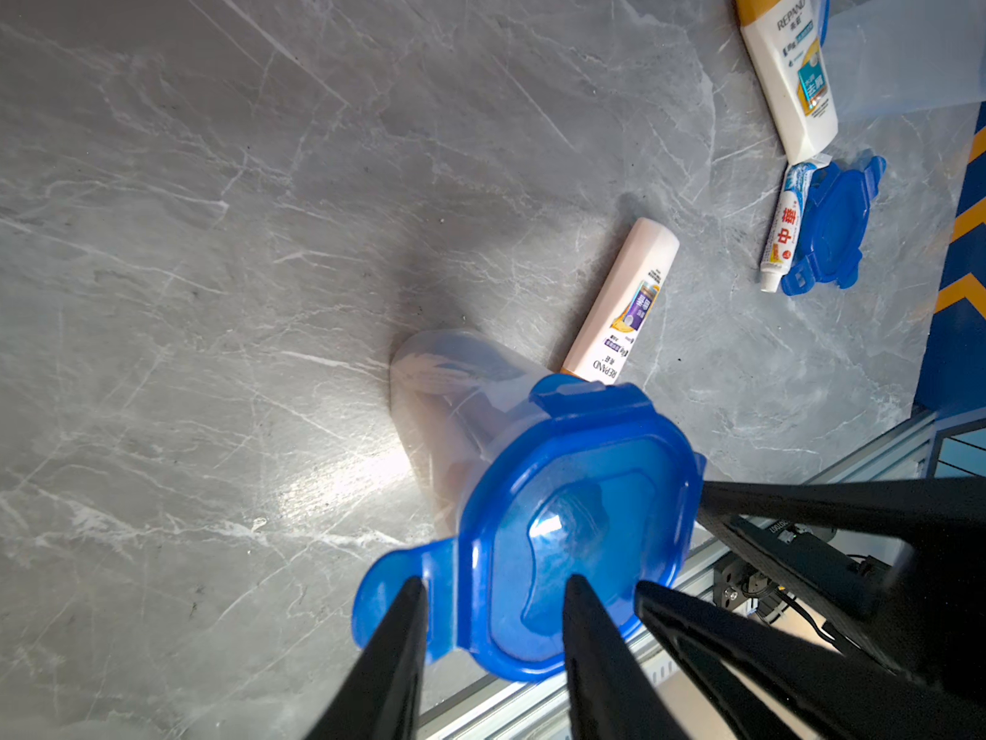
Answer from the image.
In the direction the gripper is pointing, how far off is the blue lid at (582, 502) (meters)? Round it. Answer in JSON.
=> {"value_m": 0.03}
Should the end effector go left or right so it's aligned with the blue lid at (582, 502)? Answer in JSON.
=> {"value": "right"}
